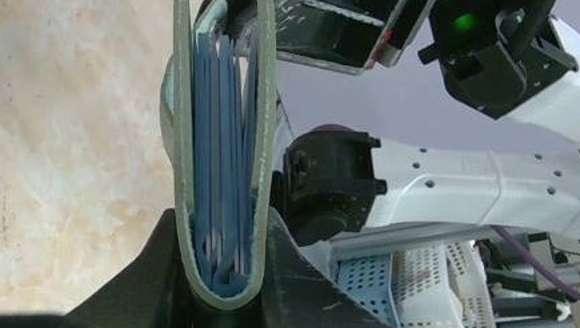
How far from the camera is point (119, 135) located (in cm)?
42.5

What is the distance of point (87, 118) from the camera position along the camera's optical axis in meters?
0.390

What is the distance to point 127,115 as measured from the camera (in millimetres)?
442

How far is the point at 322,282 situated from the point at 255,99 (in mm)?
40

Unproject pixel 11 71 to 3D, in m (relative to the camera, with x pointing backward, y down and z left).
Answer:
(-0.327, -0.056, 0.167)

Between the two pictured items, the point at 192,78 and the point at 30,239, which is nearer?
the point at 192,78

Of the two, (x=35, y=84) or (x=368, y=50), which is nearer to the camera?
(x=368, y=50)

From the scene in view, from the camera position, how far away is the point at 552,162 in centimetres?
51.4

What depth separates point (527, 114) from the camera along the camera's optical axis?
399 mm

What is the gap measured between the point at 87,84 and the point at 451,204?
1.013ft

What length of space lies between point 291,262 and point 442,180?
0.405 metres

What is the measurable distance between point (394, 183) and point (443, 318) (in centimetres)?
40.0

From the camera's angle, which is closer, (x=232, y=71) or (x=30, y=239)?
(x=232, y=71)

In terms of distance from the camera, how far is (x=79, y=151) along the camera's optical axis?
37.6 centimetres

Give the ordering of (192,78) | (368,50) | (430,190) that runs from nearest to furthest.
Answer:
1. (192,78)
2. (368,50)
3. (430,190)

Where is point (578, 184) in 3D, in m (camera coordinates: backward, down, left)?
(-0.503, 0.016, -0.235)

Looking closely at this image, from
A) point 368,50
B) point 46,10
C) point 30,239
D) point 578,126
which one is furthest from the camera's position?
point 578,126

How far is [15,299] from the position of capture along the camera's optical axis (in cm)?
29.6

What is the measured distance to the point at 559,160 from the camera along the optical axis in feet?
1.687

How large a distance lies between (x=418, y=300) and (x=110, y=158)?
0.545 meters

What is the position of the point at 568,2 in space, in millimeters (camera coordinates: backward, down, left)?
(-703, -190, -323)

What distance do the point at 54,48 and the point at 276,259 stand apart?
12.56 inches

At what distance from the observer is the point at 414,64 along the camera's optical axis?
765mm
